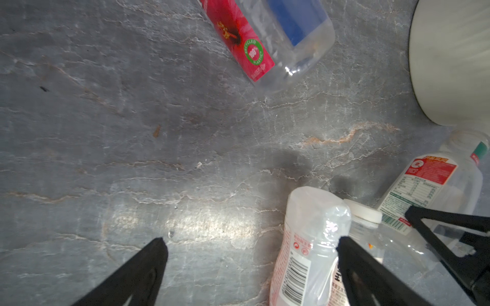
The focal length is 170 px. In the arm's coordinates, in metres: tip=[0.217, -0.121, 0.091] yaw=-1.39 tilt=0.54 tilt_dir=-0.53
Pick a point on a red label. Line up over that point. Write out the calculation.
Red label: at (235, 31)
Going straight down, the gripper lands at: (215, 201)
Offset right in the image ≈ 0.006 m
Offset up in the image ≈ 0.126 m
Image right, in the arm's axes = (cos(yaw), sin(yaw)) = (cos(-1.39), sin(-1.39)) = (0.180, -0.984)
Image up, in the arm's axes = (-sin(yaw), cos(yaw)) = (0.984, 0.180)
Move = offset right × image right + offset up × image up = 0.006 × (0.180, -0.984) + 0.126 × (0.984, 0.180) = (0.125, 0.017) m
Goal = tip + move = (0.217, -0.121) + (0.125, 0.017) = (0.342, -0.104) m
Length of the move = √(0.125² + 0.017²) = 0.126 m
Already lined up (within 0.02 m)? 0.126 ≥ 0.02, so no
